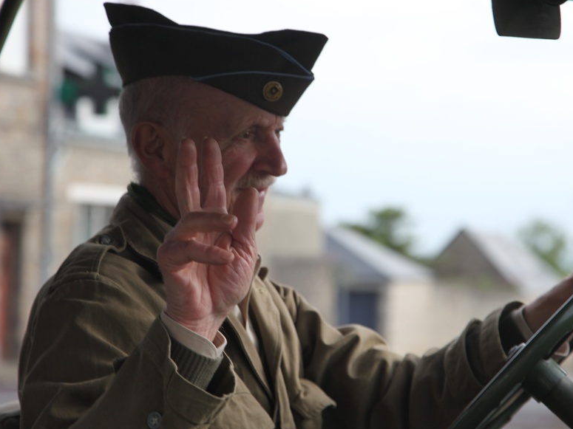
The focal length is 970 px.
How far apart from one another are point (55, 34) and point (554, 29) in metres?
13.9

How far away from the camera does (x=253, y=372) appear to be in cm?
173

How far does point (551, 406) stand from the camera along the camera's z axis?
3.99 feet

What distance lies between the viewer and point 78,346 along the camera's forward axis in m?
1.42

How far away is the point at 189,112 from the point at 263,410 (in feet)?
1.76

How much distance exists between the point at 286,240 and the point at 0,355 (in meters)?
7.18

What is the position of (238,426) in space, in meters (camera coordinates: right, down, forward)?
(-0.08, 0.35, 1.59)

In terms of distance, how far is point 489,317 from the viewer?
1.88 meters

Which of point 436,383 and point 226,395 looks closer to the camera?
point 226,395

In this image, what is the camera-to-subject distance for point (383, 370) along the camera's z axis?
203 centimetres

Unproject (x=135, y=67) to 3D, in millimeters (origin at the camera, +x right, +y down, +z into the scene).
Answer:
(-274, -267, 1772)

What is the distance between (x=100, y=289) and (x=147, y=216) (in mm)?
247

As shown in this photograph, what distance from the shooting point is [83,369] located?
1.40m

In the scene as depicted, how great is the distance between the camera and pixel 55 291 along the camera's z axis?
1508 millimetres

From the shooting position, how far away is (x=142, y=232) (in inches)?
66.8

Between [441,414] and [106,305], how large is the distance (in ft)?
2.48

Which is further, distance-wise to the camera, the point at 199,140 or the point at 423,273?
the point at 423,273

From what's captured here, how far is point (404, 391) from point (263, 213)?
1.79 feet

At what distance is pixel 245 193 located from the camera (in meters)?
1.40

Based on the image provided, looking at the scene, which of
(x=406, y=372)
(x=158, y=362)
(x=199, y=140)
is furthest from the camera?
(x=406, y=372)

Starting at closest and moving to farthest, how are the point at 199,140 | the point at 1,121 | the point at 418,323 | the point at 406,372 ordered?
the point at 199,140 < the point at 406,372 < the point at 1,121 < the point at 418,323

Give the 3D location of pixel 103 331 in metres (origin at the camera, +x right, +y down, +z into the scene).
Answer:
(-0.28, 0.18, 1.46)

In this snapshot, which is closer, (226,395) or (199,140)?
(226,395)
